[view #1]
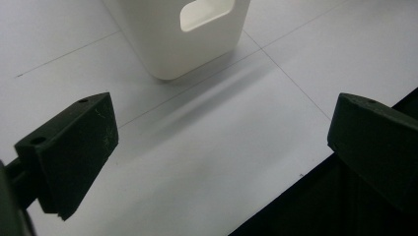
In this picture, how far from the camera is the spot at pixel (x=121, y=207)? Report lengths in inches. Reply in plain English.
5.7 inches.

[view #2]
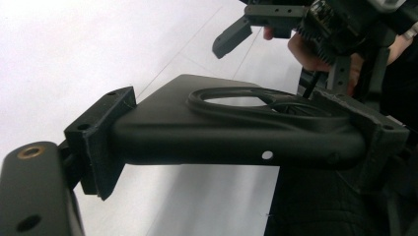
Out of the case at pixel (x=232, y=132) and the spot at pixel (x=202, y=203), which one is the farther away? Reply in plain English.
The spot at pixel (x=202, y=203) lies farther out.

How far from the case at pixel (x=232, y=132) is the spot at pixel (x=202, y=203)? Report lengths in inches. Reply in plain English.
The distance is about 6.8 inches.

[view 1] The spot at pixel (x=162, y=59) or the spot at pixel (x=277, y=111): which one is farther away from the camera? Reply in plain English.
The spot at pixel (x=277, y=111) is the farther one.

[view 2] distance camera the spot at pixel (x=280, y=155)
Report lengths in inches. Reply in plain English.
It's roughly 2.9 inches from the lens.

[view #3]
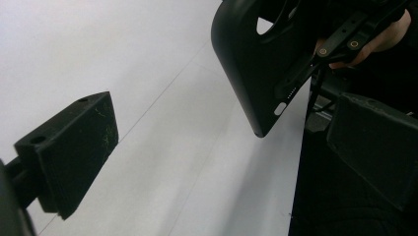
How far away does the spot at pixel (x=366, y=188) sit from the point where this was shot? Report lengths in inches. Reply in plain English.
Roughly 9.9 inches.

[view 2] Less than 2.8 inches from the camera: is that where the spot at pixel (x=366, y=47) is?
no

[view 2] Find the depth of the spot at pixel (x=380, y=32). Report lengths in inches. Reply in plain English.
Around 6.0 inches.

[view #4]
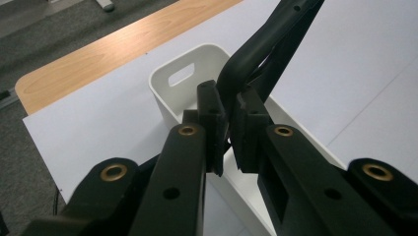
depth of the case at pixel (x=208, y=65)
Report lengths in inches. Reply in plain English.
Maybe 10.9 inches.

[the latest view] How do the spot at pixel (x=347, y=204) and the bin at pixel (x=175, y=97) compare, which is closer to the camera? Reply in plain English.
That would be the spot at pixel (x=347, y=204).

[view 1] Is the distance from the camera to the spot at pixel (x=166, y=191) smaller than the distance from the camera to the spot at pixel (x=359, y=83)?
yes

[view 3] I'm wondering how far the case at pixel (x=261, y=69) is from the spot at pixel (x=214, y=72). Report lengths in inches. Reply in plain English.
approx 7.6 inches

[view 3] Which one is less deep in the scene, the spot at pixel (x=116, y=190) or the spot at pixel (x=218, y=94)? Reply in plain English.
It looks like the spot at pixel (x=116, y=190) is nearer.

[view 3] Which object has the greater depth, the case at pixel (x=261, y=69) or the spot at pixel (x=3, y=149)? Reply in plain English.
That's the spot at pixel (x=3, y=149).

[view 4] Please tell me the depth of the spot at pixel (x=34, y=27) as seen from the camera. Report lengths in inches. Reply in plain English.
Maybe 50.3 inches.

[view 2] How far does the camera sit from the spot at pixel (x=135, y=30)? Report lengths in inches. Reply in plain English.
Somewhere near 12.7 inches.

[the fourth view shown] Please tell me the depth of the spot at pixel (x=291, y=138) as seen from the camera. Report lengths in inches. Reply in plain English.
Around 3.0 inches.

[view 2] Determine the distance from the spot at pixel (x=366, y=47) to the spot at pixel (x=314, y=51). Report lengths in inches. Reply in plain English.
It comes to 2.3 inches.

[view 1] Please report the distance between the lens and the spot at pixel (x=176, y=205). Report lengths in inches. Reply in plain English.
Approximately 5.7 inches.

